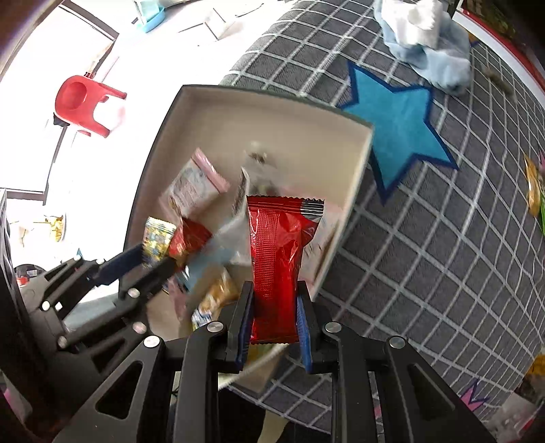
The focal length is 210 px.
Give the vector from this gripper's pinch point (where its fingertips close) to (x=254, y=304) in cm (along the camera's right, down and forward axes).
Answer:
(-1.0, -0.2, -3.1)

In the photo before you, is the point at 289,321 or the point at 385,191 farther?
the point at 385,191

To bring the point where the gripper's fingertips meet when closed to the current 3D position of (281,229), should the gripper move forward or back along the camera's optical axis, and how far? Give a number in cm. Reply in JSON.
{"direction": "back", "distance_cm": 3.0}

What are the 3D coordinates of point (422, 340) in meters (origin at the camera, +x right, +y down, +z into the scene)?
(0.159, 0.115, 0.161)

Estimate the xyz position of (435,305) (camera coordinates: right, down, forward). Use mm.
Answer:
(167, 75, 160)

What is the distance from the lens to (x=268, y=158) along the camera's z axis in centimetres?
19.2

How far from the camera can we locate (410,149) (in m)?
0.17

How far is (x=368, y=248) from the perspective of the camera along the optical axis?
181mm

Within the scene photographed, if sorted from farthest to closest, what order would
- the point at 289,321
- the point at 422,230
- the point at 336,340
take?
the point at 422,230, the point at 289,321, the point at 336,340

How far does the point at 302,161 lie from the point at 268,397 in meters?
0.27

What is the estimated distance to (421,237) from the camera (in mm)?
171

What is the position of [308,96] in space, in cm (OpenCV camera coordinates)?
(3.7, -14.6, 19.1)

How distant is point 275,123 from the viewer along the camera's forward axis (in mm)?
190

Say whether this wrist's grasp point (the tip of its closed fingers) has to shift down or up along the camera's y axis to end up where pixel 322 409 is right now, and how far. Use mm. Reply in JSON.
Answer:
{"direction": "down", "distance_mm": 182}

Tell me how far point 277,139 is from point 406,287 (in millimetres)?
192

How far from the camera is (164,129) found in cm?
20.9

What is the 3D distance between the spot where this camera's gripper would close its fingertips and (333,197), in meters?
0.10

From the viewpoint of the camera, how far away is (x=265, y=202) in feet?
0.33

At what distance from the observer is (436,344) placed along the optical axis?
0.16 meters

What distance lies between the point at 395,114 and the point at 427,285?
0.18 meters

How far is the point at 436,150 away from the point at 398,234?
4.36 inches

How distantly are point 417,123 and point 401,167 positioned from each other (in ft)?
0.21

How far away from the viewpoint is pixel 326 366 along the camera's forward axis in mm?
60

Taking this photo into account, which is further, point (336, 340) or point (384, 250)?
point (384, 250)

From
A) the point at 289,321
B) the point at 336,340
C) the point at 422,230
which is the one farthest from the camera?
the point at 422,230

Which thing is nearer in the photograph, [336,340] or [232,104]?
[336,340]

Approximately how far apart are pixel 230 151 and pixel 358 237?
5.86 inches
